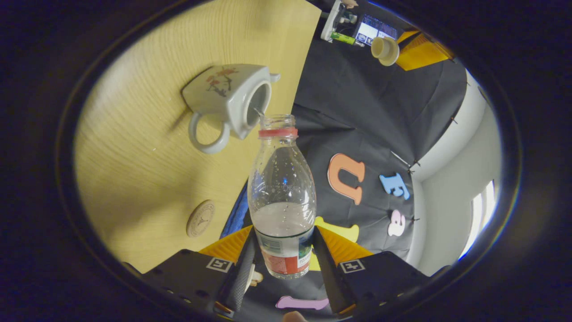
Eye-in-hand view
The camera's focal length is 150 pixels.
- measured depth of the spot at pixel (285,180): 10 cm
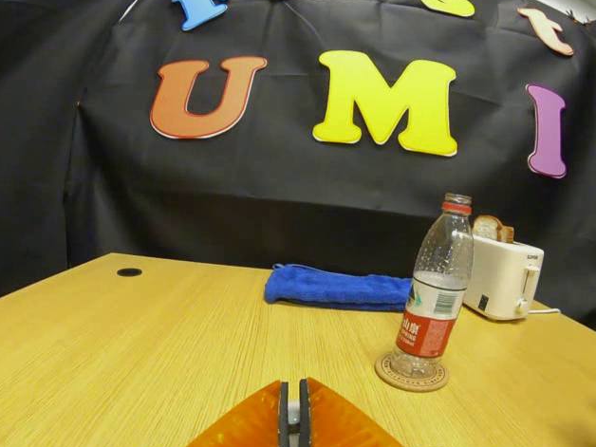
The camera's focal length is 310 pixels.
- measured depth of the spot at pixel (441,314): 25 cm
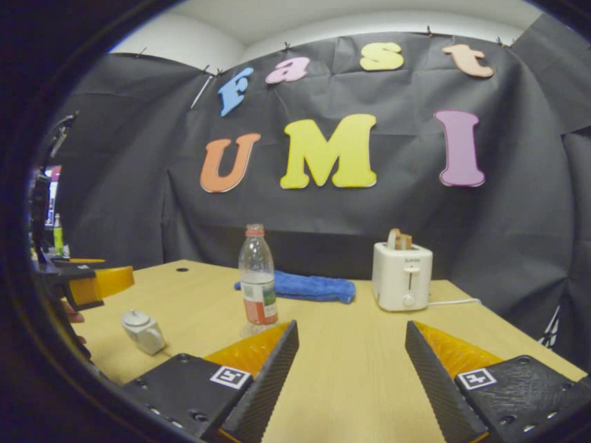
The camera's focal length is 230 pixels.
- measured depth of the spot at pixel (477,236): 51 cm
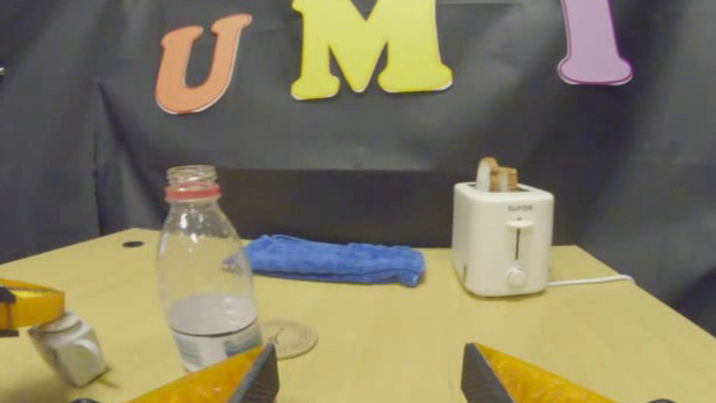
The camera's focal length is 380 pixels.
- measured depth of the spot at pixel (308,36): 77 cm
